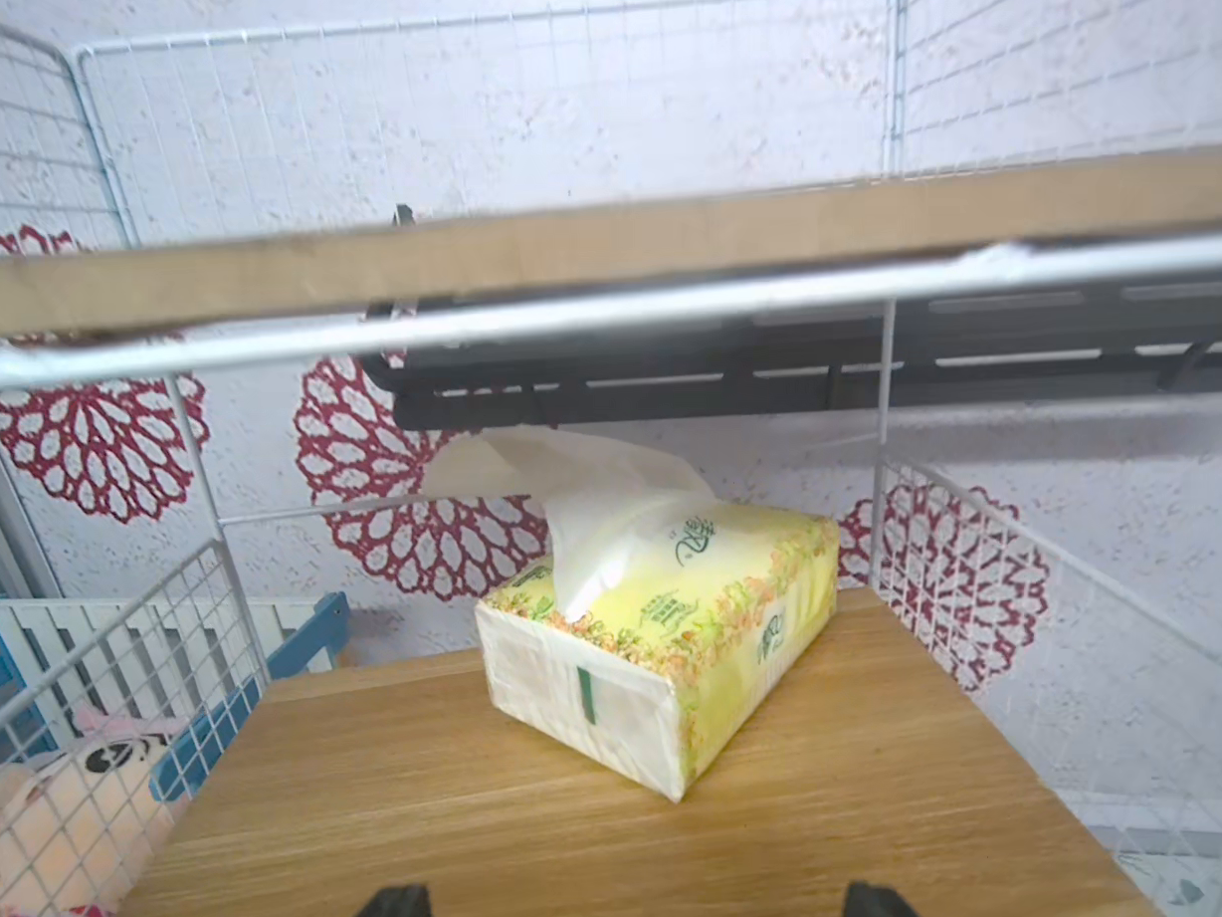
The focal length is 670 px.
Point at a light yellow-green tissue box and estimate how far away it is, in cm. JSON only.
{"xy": [638, 682], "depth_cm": 21.1}
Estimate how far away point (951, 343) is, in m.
0.323
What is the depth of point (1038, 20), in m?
0.342
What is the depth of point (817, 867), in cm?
19.2
